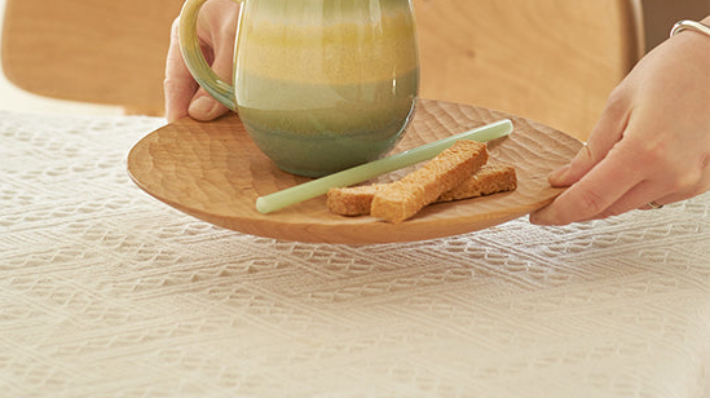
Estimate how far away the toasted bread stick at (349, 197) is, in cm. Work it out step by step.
Opposite edges: (327, 194), (379, 187)
Physical size ≈ 2.6 cm
Apparent size = √((379 − 327)² + (194 − 187)²) = 52 px
Focal length ≈ 2550 px
Distance = focal length × physical size / apparent size = 2550 × 2.6 / 52 = 127.5 cm
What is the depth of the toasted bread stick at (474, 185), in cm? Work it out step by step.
Opposite edges: (436, 200), (516, 185)
Physical size ≈ 4.0 cm
Apparent size = √((516 − 436)² + (200 − 185)²) = 81 px
Distance = focal length × physical size / apparent size = 2550 × 4.0 / 81 = 125.9 cm
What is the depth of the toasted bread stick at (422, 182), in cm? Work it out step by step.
Opposite edges: (371, 216), (487, 150)
Physical size ≈ 6.5 cm
Apparent size = √((487 − 371)² + (216 − 150)²) = 133 px
Distance = focal length × physical size / apparent size = 2550 × 6.5 / 133 = 124.6 cm
